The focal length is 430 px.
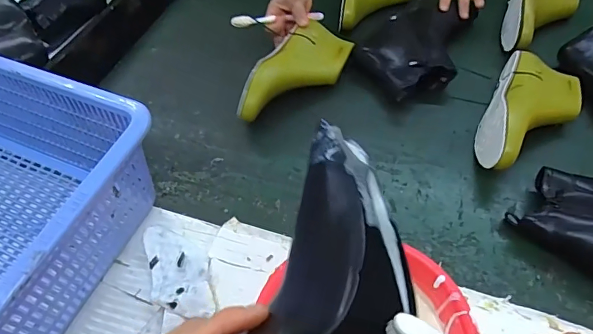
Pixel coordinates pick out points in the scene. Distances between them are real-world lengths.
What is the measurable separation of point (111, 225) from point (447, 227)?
1.301ft

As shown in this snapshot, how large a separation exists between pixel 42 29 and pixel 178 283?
1.867ft

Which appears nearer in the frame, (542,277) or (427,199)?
(542,277)

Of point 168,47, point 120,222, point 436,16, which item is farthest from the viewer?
point 168,47

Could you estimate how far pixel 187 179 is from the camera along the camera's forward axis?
0.619 metres

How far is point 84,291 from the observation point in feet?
1.521

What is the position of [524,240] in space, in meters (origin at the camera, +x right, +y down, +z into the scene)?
(0.277, 0.090, 0.521)

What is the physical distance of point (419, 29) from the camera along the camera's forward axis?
2.333ft

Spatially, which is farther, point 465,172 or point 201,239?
point 465,172

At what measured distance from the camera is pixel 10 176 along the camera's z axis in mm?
586

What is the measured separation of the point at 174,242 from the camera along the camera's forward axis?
50.0 centimetres

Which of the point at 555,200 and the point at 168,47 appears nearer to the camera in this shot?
the point at 555,200

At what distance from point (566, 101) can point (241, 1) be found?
63.4cm

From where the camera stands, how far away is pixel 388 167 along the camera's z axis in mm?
604

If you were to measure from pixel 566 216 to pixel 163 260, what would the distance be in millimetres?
460

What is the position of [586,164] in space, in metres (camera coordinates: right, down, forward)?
(0.395, -0.003, 0.584)

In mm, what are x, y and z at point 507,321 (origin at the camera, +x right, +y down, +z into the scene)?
(213, 156, 433)

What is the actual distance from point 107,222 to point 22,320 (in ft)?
0.371

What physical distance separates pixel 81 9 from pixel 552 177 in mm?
827

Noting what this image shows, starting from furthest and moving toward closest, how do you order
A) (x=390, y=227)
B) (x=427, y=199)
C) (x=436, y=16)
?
(x=436, y=16) > (x=427, y=199) > (x=390, y=227)

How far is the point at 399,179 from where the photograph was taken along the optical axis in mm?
590

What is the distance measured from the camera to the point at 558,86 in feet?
2.003

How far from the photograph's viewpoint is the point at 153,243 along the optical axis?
1.626 ft
